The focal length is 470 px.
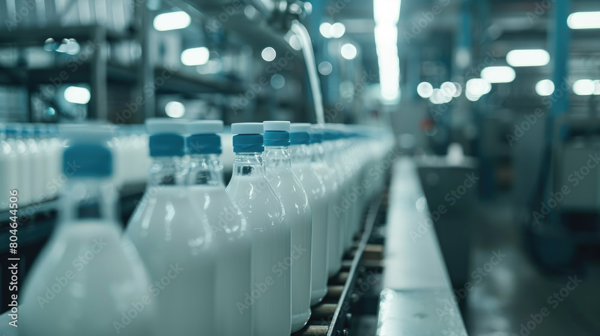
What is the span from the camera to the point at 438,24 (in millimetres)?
10289

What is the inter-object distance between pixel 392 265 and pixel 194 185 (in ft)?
3.48

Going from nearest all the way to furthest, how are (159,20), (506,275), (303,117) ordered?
1. (303,117)
2. (506,275)
3. (159,20)

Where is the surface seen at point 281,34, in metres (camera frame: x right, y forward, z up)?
(-0.07, 1.69, 0.48)

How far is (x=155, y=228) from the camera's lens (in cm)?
46

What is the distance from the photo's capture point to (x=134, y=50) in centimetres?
442

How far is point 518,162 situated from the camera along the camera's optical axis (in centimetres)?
621

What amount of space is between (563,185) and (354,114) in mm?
2075

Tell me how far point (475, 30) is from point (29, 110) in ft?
22.5

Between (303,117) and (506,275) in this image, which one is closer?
(303,117)

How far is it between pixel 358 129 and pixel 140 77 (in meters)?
2.21

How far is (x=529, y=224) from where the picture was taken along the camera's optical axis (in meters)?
4.81

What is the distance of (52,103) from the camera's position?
170 inches

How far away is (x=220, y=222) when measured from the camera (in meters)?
0.51

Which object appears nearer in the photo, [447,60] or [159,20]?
[159,20]

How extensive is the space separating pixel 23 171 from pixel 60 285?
191cm

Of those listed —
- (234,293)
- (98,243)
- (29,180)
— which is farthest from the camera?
(29,180)

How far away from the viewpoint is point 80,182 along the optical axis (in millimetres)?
373

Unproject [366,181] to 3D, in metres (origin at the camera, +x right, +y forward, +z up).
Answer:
(0.26, 1.84, -0.05)

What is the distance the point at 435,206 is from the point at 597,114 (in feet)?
7.08

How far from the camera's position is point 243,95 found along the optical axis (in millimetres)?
6172

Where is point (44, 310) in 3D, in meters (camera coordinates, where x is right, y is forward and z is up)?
(-0.21, 0.38, -0.12)

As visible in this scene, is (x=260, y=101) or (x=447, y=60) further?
(x=447, y=60)
